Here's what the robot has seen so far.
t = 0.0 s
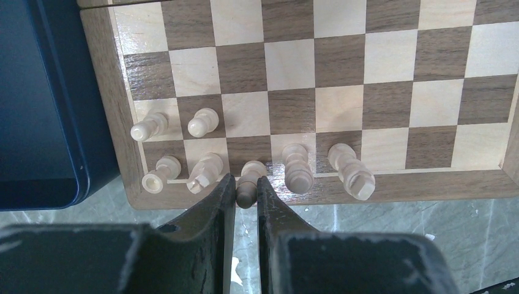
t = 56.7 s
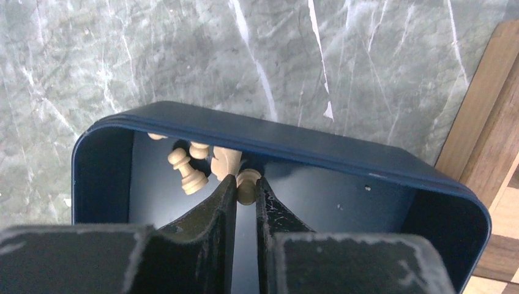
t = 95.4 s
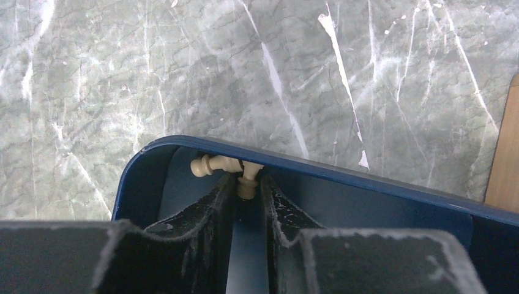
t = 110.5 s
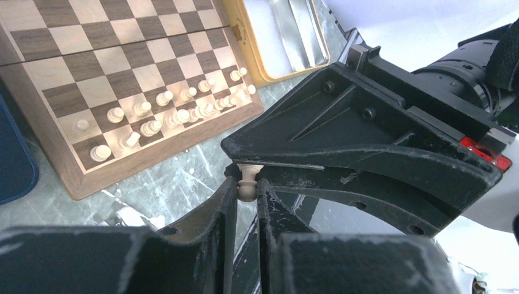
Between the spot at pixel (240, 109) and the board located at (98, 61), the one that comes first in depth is the board located at (98, 61).
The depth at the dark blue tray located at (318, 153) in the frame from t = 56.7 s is 11.4 cm.
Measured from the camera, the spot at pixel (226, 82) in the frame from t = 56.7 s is 15.6 cm away.
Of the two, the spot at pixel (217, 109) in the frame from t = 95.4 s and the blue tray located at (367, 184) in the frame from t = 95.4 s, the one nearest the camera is the blue tray located at (367, 184) in the frame from t = 95.4 s.
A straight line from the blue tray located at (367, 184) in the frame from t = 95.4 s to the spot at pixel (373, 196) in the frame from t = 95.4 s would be 6.3 cm long.
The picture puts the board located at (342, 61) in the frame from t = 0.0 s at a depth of 16.4 cm.
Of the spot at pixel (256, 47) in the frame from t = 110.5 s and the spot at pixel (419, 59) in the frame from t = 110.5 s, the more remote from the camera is the spot at pixel (419, 59) in the frame from t = 110.5 s.
